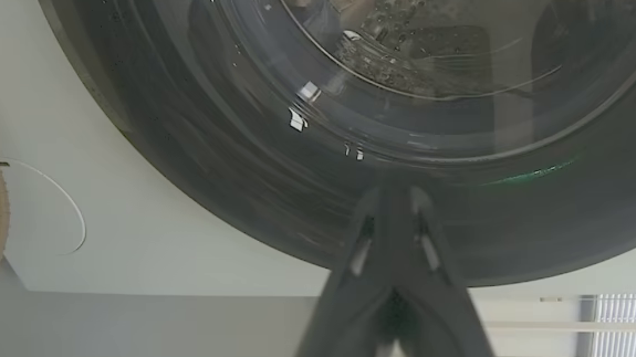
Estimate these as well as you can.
Estimate the distance that separates the spot at pixel [168, 279] and the spot at pixel [437, 123].
[A] 0.14 m
[B] 0.39 m
[C] 0.28 m
[D] 0.20 m
=> [C]
distance camera the spot at pixel [524, 227]
[A] 0.34 m
[B] 0.50 m
=> [A]
Report the depth value at the spot at pixel [631, 177].
[A] 0.31 m
[B] 0.09 m
[C] 0.16 m
[D] 0.05 m
=> [A]
From where the camera is, is the spot at pixel [59, 238] the more distant one compared to the spot at pixel [131, 28]?
[A] No
[B] Yes
=> [B]
the spot at pixel [168, 279] further from lens than the spot at pixel [235, 91]
[A] Yes
[B] No
=> [A]
